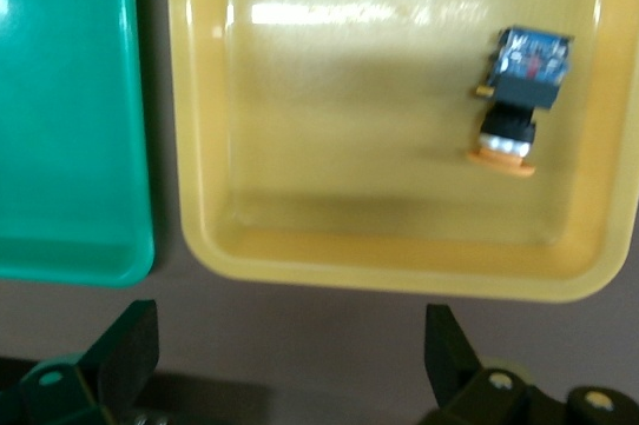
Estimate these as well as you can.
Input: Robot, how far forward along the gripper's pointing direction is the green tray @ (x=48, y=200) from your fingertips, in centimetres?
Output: Approximately 16.3 cm
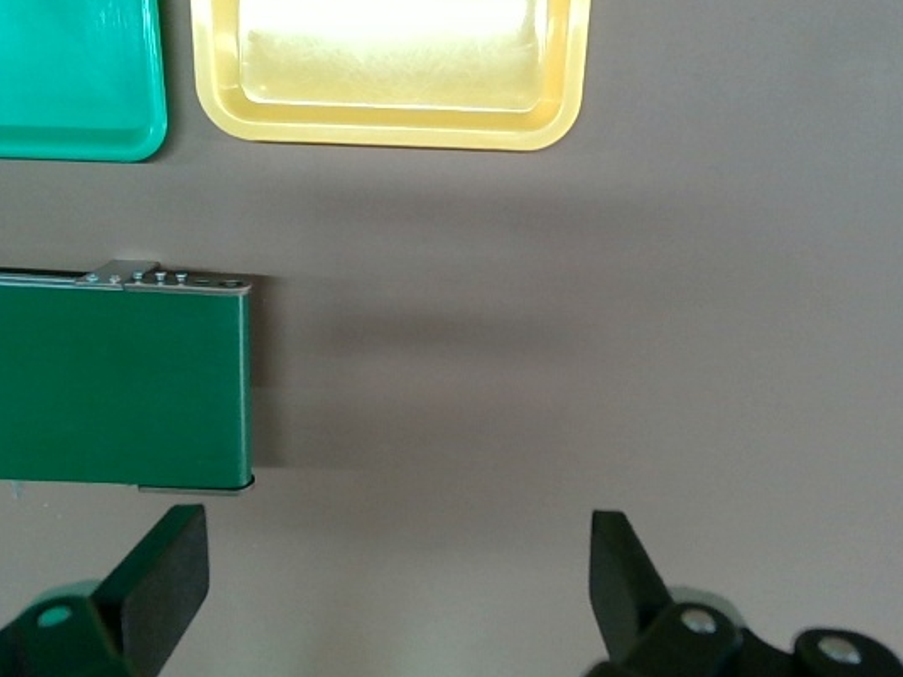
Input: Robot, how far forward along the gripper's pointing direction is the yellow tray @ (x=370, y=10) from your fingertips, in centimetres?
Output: Approximately 32.2 cm
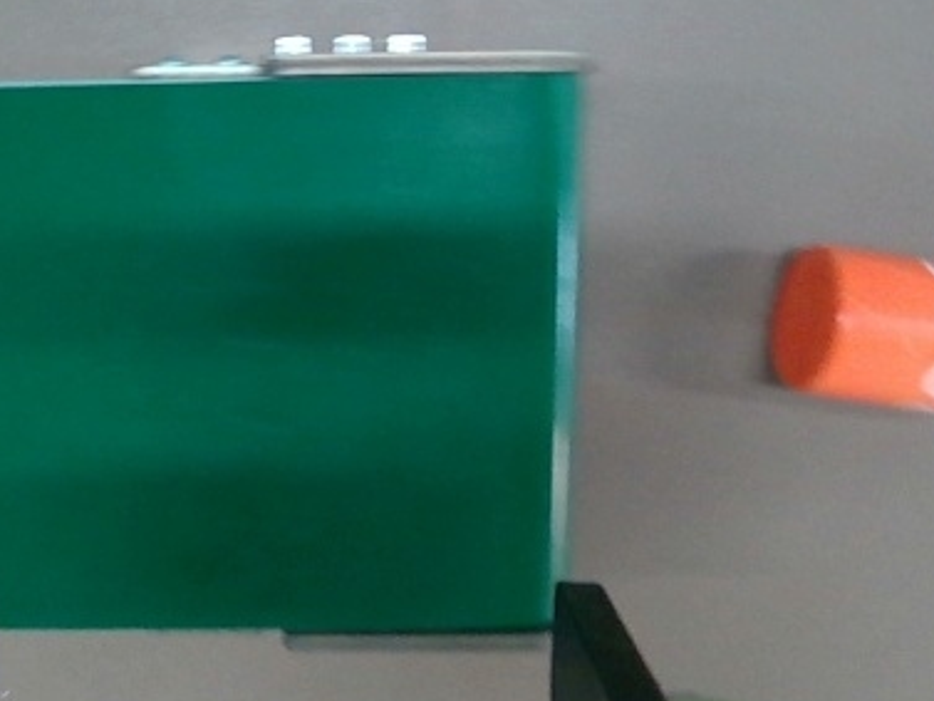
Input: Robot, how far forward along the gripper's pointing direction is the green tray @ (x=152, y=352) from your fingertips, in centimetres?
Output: Approximately 8.8 cm
